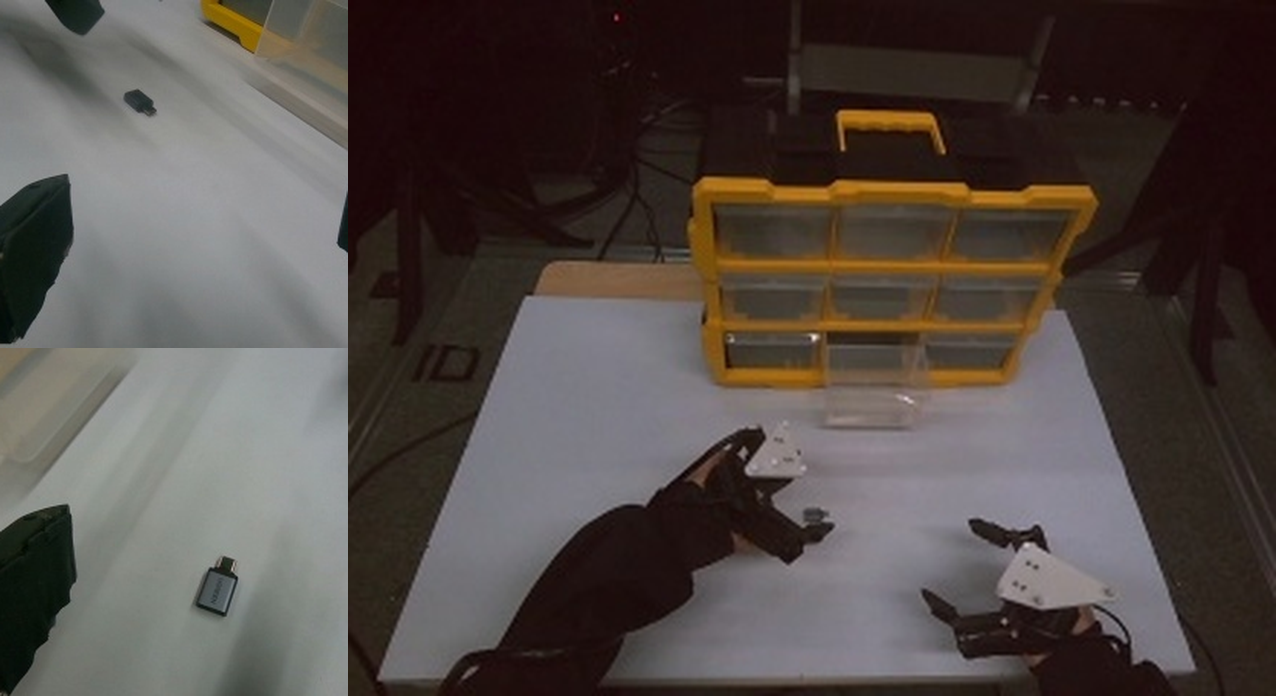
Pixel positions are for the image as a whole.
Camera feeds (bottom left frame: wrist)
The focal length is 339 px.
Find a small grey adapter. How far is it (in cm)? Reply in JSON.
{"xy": [218, 586], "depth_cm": 15.2}
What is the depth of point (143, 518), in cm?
17.7
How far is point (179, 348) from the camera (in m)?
0.250
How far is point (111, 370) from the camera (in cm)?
23.9
